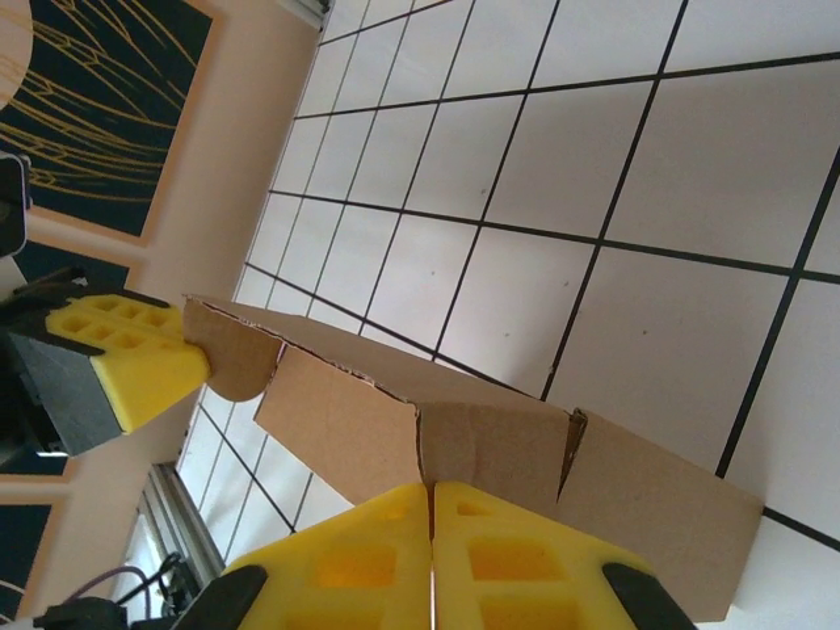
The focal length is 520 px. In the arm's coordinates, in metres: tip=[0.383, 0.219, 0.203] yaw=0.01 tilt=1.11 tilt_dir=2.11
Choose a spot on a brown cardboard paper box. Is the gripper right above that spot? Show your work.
Brown cardboard paper box: at (331, 414)
Going straight down, the gripper lands at: (636, 522)
Offset right in the image ≈ -0.084 m
Offset up in the image ≈ 0.039 m
Image right, in the arm's axes = (cos(yaw), sin(yaw)) = (cos(0.01), sin(0.01)) = (1.000, 0.010)
Image up, in the arm's axes = (-sin(yaw), cos(yaw)) = (-0.010, 1.000)
Move = offset right × image right + offset up × image up = -0.084 × (1.000, 0.010) + 0.039 × (-0.010, 1.000) = (-0.084, 0.038) m
Goal = tip + move = (0.383, 0.219) + (-0.084, 0.038) = (0.299, 0.257) m
Length of the move = √((-0.084)² + 0.038²) = 0.092 m
Lined up (within 0.02 m)? 0.092 ≥ 0.02, so no
